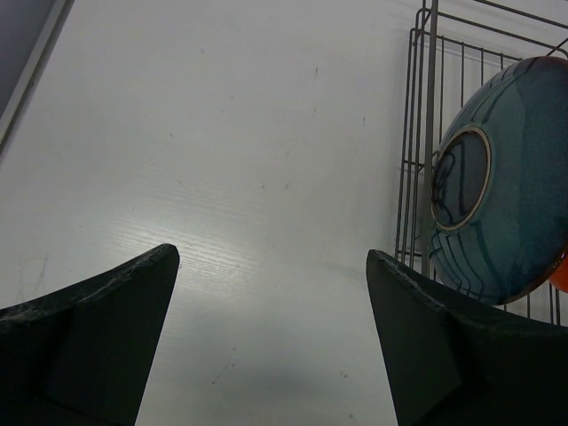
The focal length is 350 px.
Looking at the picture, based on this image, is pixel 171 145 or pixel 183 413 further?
pixel 171 145

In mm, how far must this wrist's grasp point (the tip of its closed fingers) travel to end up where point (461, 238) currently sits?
209

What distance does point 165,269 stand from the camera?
0.453ft

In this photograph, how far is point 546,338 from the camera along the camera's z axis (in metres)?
0.05

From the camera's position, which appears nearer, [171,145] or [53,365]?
[53,365]

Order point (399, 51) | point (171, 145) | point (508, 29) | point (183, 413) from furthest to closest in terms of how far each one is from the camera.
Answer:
1. point (508, 29)
2. point (399, 51)
3. point (171, 145)
4. point (183, 413)

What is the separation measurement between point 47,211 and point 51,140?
0.08m

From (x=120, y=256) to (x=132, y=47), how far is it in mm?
243

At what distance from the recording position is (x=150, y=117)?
386mm

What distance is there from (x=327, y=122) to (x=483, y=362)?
38.6cm

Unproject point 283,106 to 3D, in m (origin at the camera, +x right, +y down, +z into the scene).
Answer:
(-0.001, -0.131, 0.417)

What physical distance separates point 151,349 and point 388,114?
15.90 inches

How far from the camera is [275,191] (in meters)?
0.39

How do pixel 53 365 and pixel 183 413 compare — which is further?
pixel 183 413

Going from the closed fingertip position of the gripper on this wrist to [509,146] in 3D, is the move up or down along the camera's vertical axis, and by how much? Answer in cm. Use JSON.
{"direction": "up", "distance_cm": 6.9}

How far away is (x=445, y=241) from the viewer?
1.022 feet

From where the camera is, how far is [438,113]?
1.487 feet

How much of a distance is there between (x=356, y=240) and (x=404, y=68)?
0.24 m

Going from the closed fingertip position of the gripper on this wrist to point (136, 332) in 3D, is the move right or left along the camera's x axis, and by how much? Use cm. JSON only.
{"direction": "left", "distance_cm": 4.1}

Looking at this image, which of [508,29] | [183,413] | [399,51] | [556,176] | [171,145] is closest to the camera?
[556,176]

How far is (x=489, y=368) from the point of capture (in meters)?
0.06

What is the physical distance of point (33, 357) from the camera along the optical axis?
6.6 centimetres

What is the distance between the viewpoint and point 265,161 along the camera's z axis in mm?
398

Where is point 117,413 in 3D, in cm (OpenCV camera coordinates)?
(-4.8, 5.7, 10.0)

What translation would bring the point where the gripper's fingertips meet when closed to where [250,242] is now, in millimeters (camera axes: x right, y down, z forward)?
(-30, 12, 226)

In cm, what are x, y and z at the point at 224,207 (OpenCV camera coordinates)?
(-6.5, -1.0, 37.9)

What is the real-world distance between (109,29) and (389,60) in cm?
34.7
